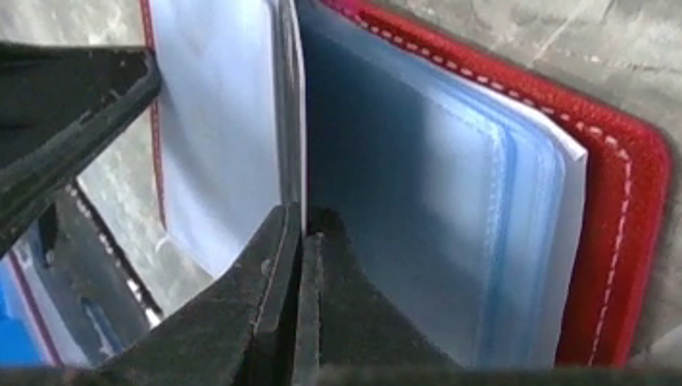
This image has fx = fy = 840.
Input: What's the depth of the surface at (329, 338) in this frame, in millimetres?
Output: Around 87 millimetres.
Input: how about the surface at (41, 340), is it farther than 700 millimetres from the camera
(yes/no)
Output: No
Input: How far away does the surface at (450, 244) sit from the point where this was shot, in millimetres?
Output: Approximately 141 millimetres.
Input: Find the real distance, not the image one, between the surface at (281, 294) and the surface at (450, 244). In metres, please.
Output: 0.047 metres
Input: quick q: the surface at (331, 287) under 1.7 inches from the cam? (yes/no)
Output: No
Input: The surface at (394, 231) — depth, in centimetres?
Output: That's 15.4 centimetres.
